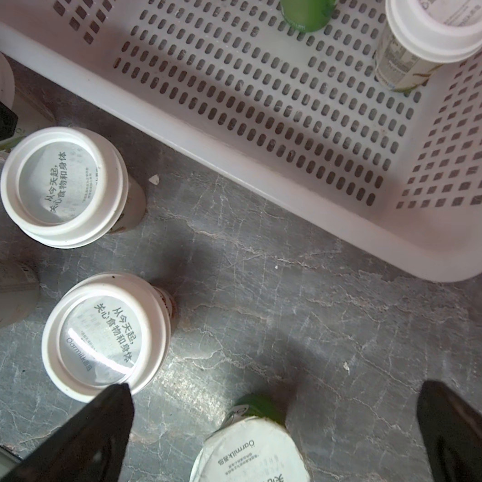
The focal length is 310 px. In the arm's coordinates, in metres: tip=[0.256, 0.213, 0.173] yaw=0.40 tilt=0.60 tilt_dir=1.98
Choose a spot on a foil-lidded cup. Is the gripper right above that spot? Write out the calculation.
Foil-lidded cup: pixel (248, 465)
Going straight down, the gripper lands at: (273, 320)
Error right in the image ~ -0.014 m
Error up in the image ~ -0.071 m
Image right, in the arm's axes = (cos(yaw), sin(yaw)) = (cos(0.40), sin(0.40)) = (0.921, 0.389)
Image up, in the arm's axes = (-sin(yaw), cos(yaw)) = (-0.389, 0.921)
Move = error right * image right + error up * image up = -0.014 * (0.921, 0.389) + (-0.071) * (-0.389, 0.921) = (0.015, -0.071) m
Target = tip + move = (0.256, 0.213) + (0.015, -0.071) = (0.271, 0.142) m
Length of the move = sqrt(0.015**2 + (-0.071)**2) = 0.073 m
Lined up (within 0.02 m)? 0.073 >= 0.02, so no
